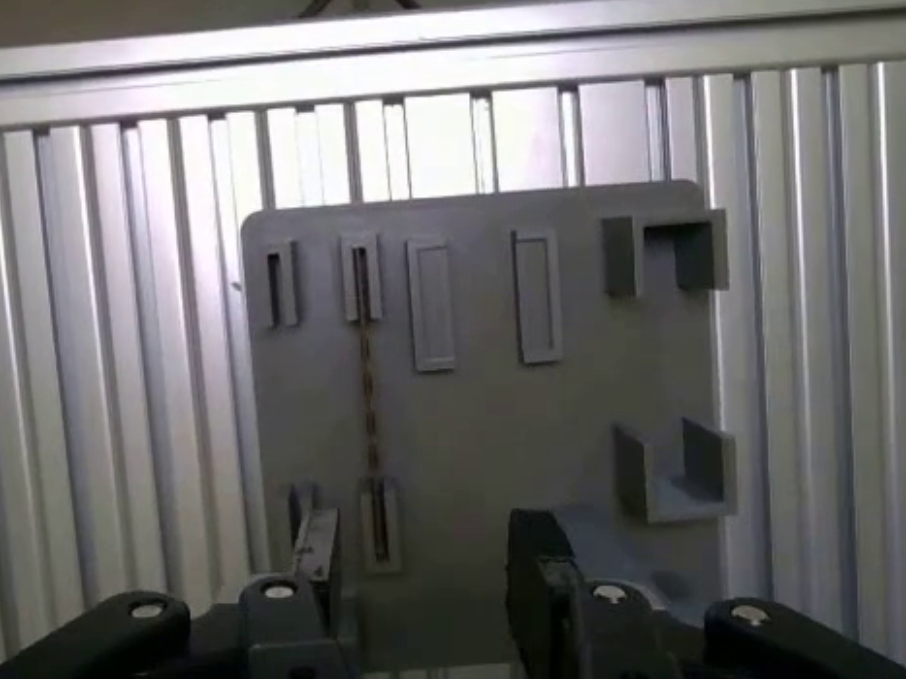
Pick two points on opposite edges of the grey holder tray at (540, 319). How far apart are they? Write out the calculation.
Physical span ≈ 20.4 cm
Opposite edges: (261, 445), (712, 412)
Span in pixels = √((712 − 261)² + (445 − 412)²) = 452 px
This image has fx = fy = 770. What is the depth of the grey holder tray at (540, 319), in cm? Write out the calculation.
Distance from the camera = focal length × physical span ÷ span in pixels = 770 × 20.4 ÷ 452 = 34.8 cm
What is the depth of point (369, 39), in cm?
34.0
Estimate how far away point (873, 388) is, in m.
0.352
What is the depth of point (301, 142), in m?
0.344
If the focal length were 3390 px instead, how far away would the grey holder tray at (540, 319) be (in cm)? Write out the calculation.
Distance from the camera = focal length × physical span ÷ span in pixels = 3390 × 20.4 ÷ 452 = 153.0 cm
